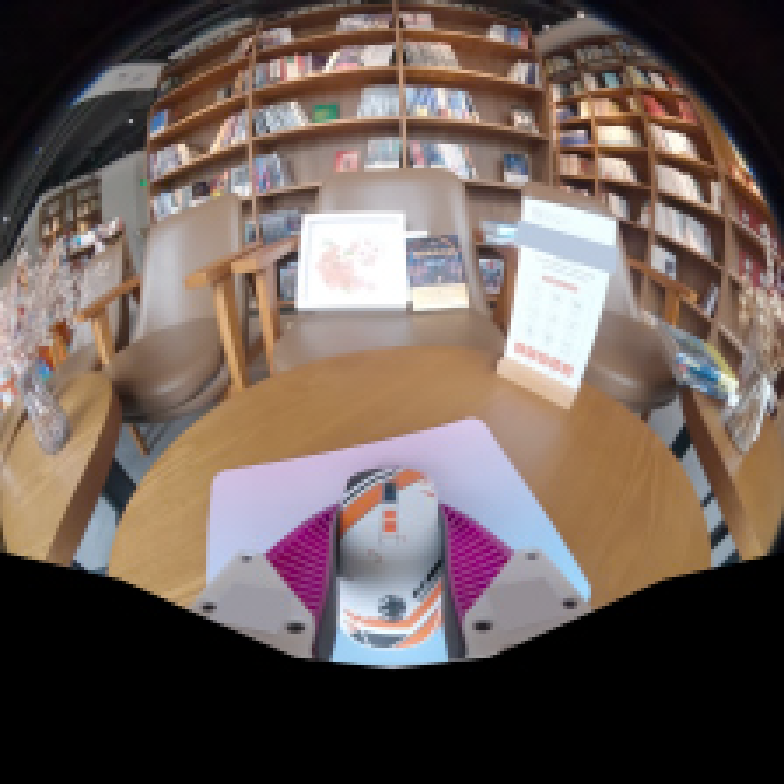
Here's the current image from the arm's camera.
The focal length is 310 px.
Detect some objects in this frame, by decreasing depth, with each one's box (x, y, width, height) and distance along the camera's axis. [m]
dark blue book: [504, 154, 24, 32]; 1.311 m
brown leather armchair: [77, 196, 182, 228]; 0.823 m
white framed picture: [294, 210, 116, 102]; 0.761 m
brown leather armchair: [231, 168, 273, 206]; 0.760 m
brown leather armchair: [490, 182, 206, 234]; 0.548 m
white menu sign: [504, 200, 112, 188]; 0.279 m

